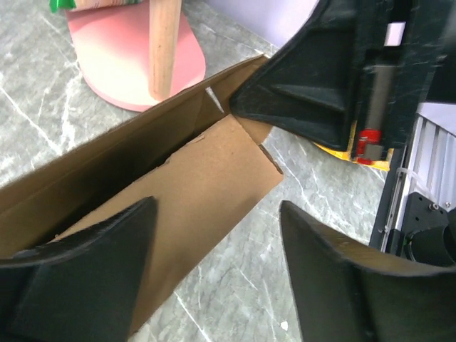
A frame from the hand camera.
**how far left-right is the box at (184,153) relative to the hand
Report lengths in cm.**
Left by 2.0cm

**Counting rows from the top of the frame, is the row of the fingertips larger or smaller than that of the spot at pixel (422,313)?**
Smaller

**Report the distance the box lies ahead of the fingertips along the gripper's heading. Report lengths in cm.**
About 3.3cm

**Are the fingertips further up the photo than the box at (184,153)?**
No

